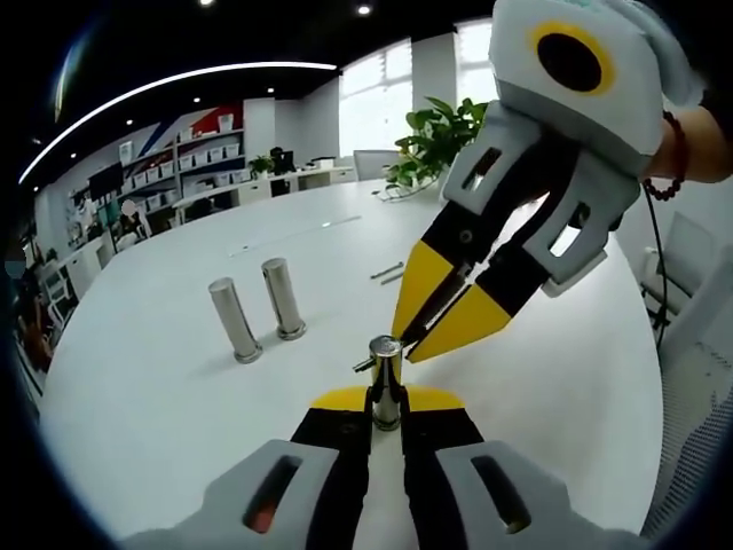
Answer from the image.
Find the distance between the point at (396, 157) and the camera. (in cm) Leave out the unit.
174.6

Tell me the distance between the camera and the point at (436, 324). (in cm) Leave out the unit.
9.5

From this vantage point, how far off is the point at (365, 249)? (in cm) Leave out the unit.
35.5

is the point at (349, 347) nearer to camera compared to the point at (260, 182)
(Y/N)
Y

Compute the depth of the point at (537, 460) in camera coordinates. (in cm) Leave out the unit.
8.6

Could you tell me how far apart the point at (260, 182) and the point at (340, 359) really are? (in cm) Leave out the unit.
285.4

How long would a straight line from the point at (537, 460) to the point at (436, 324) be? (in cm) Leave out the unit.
10.6

